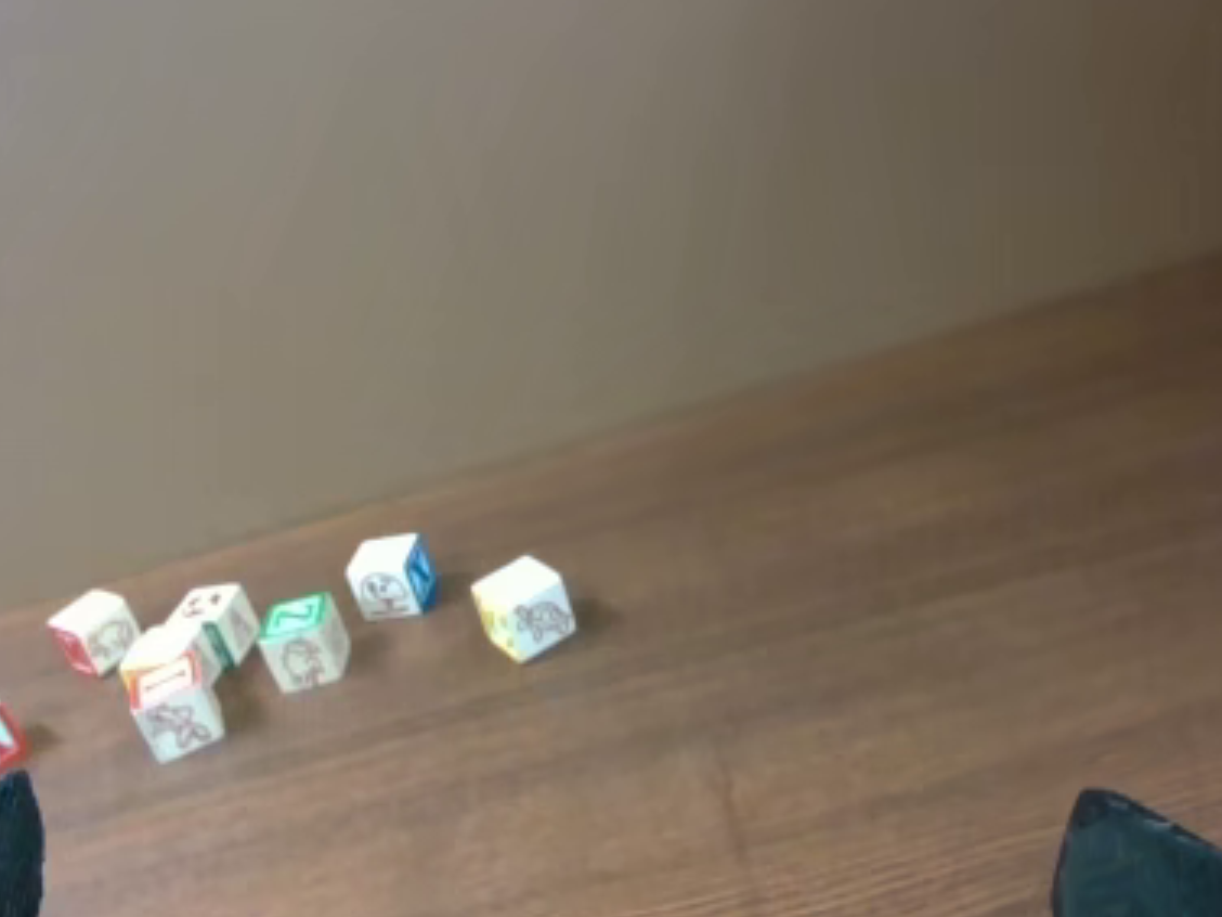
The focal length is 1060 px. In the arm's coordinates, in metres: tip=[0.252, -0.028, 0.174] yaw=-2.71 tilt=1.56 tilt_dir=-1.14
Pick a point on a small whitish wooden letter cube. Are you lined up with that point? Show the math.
Small whitish wooden letter cube: pixel (518, 596)
Spot straight below the gripper: below the picture
Error right in the picture: about -0.059 m
Error up in the picture: about 0.311 m
Picture right, in the arm's axes = (cos(yaw), sin(yaw)) = (cos(-2.71), sin(-2.71)) = (-0.908, -0.418)
Picture up, in the arm's axes = (-sin(yaw), cos(yaw)) = (0.418, -0.908)
Move = error right * picture right + error up * picture up = -0.059 * (-0.908, -0.418) + 0.311 * (0.418, -0.908) = (0.184, -0.258) m
Target = tip + move = (0.252, -0.028) + (0.184, -0.258) = (0.436, -0.286) m
Distance to move = sqrt(0.184^2 + (-0.258)^2) = 0.317 m
Lined up (within 0.02 m)? 0.317 >= 0.02, so no
